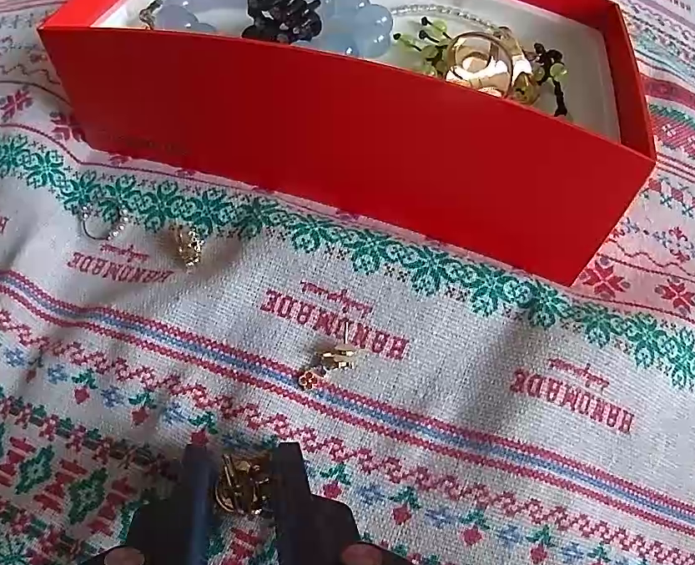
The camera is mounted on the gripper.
What's the spatial distance between the spot at (637, 434) and the spot at (421, 79)? (in millimeters)
about 111 mm

How much distance separates the camera from the spot at (421, 79)? (in millimeters)
about 113 mm

What distance separates the spot at (4, 409) from the camera? (in millimeters)
about 119 mm

I want the depth gap: how far behind the spot at (588, 159) is the spot at (278, 342)? (in millimeters)
about 23 mm

What's the spatial distance between the spot at (278, 342) and the spot at (451, 438)? (in millimeters)
about 53 mm

At what distance from the camera does the spot at (444, 210) appear? (in millimeters)
about 147 mm

